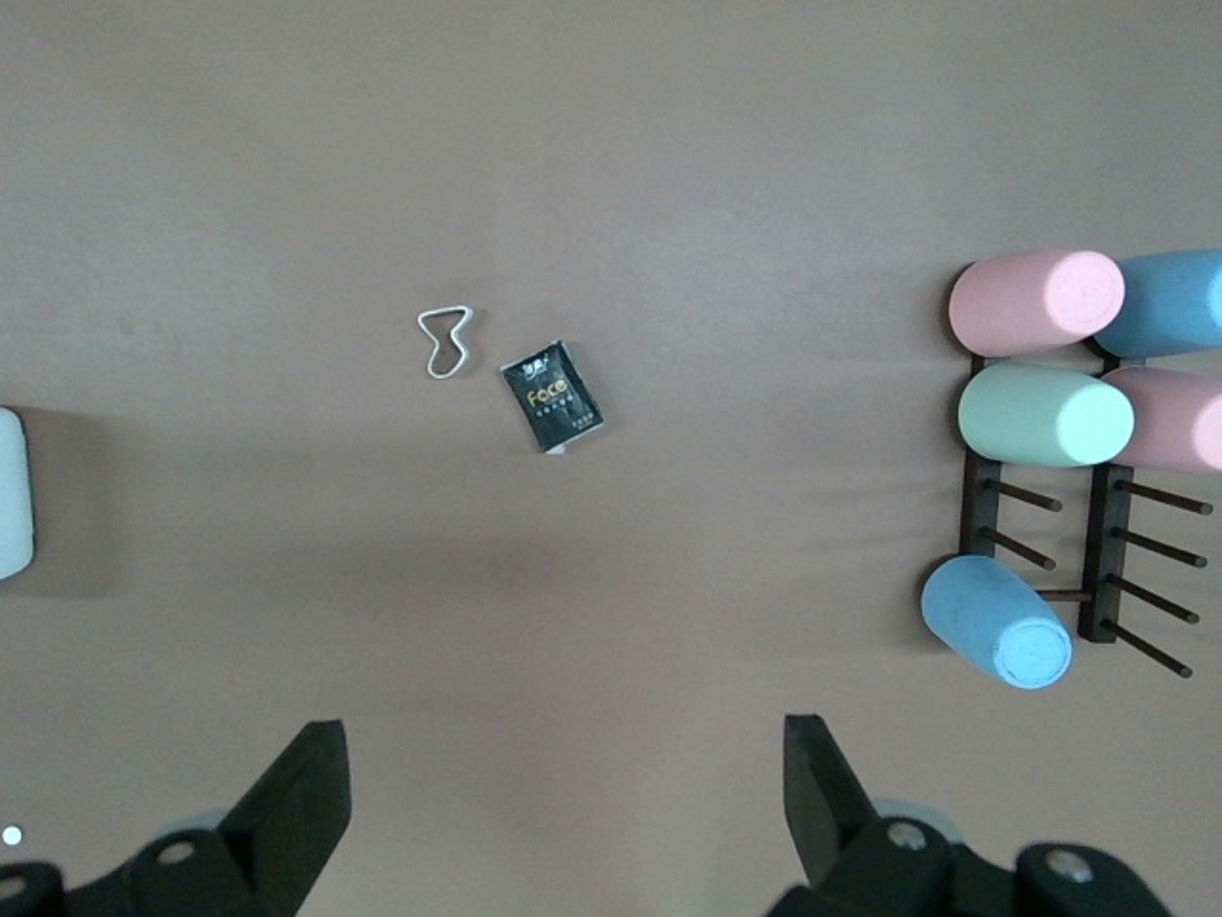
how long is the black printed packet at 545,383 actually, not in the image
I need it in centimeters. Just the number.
7.0
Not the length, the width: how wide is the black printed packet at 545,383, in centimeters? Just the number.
4.9
